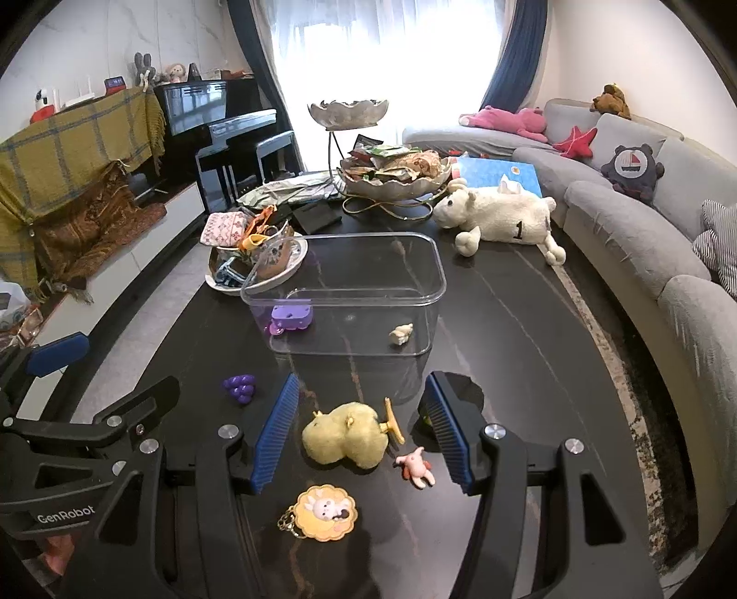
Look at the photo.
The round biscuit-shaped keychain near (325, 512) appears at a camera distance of 19.3 centimetres.
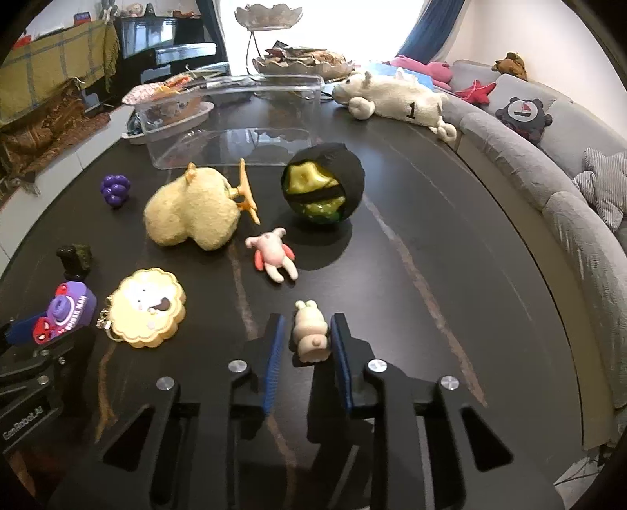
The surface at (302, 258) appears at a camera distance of 17.1 centimetres.
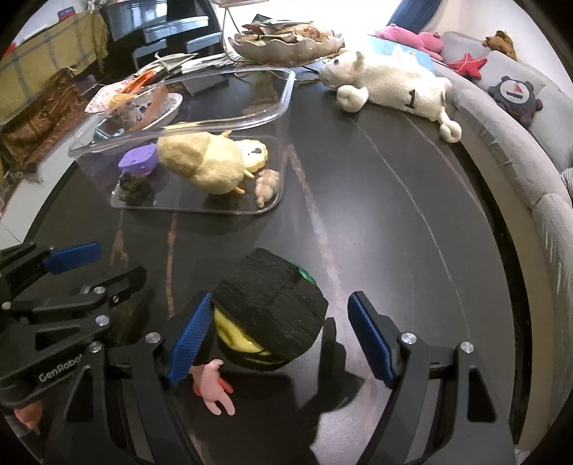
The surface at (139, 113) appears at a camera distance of 27.6 centimetres.
